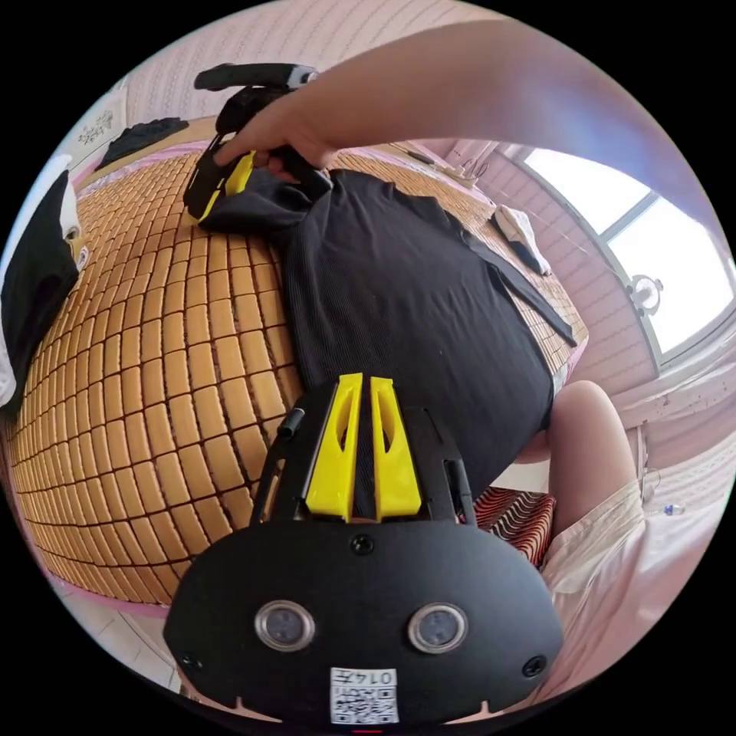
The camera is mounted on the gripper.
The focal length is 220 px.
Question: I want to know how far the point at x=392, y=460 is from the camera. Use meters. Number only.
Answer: 0.076

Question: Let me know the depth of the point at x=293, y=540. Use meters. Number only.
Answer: 0.045

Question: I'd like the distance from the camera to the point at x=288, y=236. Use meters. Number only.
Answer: 0.230

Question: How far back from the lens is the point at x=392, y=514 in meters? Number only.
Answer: 0.060

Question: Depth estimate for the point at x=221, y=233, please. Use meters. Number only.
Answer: 0.208

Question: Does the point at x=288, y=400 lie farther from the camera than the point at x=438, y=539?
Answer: Yes

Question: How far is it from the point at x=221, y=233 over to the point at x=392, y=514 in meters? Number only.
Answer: 0.347

